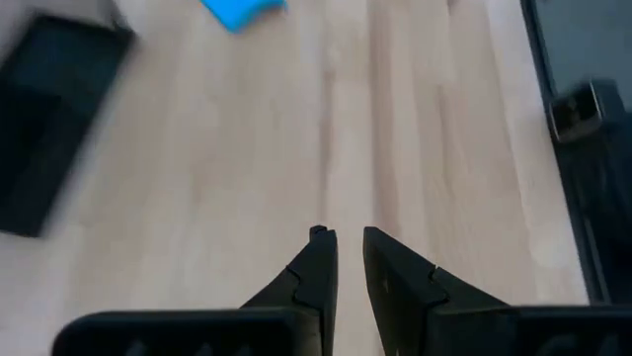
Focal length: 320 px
What's the camera depth reading for the point at (481, 123)? Answer in a sentence. The point at (481, 123) appears at a camera distance of 12.7 inches.
What is the distance between the camera and the point at (371, 45)? Answer in a sentence. The photo places the point at (371, 45) at a depth of 13.5 inches.
How do the point at (379, 26) and the point at (115, 76) compare, which is closer to the camera? Answer in a sentence. Depth-wise, of the point at (379, 26) and the point at (115, 76), the nearer is the point at (115, 76).
From where this photo was taken, how far away is the point at (201, 197)? Answer in a sentence. Relative to the camera, the point at (201, 197) sits at a depth of 10.7 inches.
Could you estimate how far the point at (284, 222) is from the camera? Answer in a sentence. The point at (284, 222) is at a depth of 10.7 inches.
Estimate how far from the lens the point at (419, 72) is. Answer in a sentence. Along the camera's viewing axis, the point at (419, 72) is 13.2 inches out.
Q: distance between the point at (481, 123) and the point at (419, 72)? Answer in a sentence. The point at (481, 123) and the point at (419, 72) are 3.2 inches apart.
